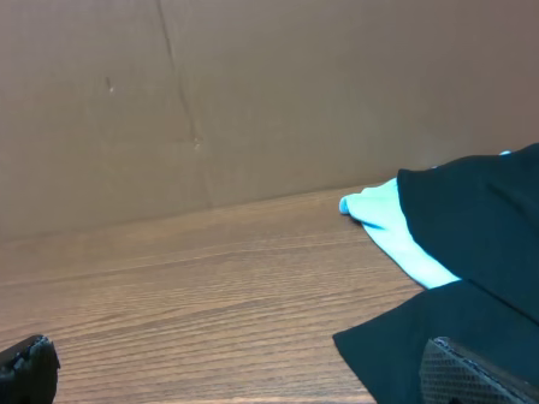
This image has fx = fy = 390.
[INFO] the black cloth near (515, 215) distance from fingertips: 41.7 cm
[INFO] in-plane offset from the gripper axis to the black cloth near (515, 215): right 28.3 cm, down 9.4 cm
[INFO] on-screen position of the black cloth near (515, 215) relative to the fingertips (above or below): above
